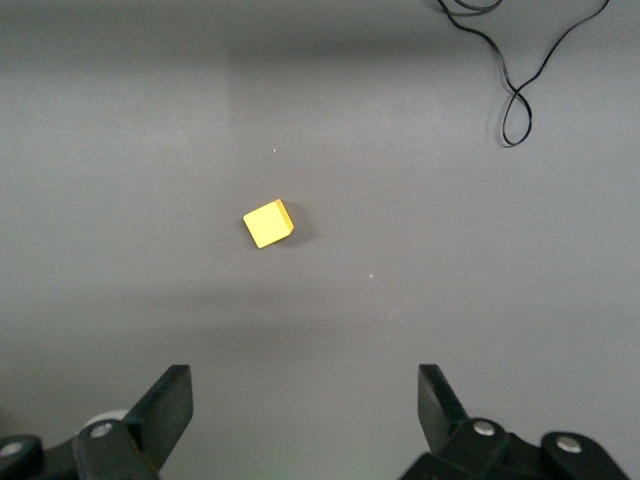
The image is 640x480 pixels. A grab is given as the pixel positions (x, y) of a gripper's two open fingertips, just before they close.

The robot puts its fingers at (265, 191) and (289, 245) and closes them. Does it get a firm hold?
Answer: Yes

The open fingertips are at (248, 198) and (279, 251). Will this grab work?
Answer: Yes

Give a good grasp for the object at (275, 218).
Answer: [[245, 208], [295, 235]]

